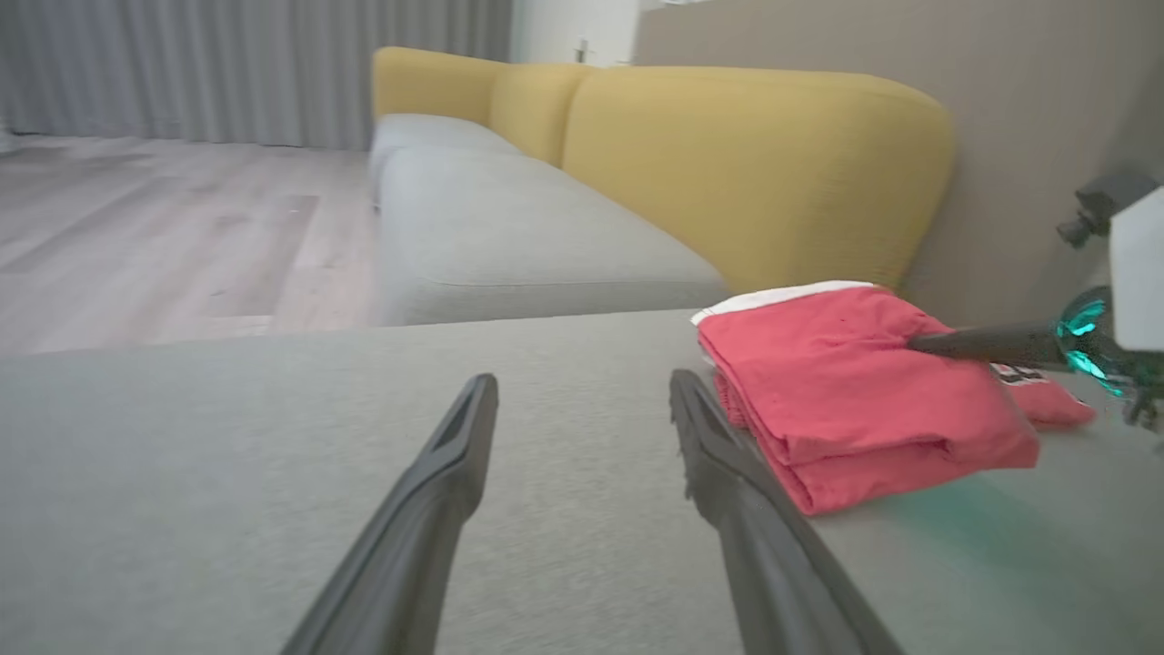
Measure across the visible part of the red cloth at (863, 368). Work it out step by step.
Physical size ≈ 14.0 cm
Edges: (846, 289), (891, 493)
Size in pixels = √((891 − 846)² + (493 − 289)²) = 209 px
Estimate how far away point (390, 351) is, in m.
0.356
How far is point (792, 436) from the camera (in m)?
0.255
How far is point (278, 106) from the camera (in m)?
2.955
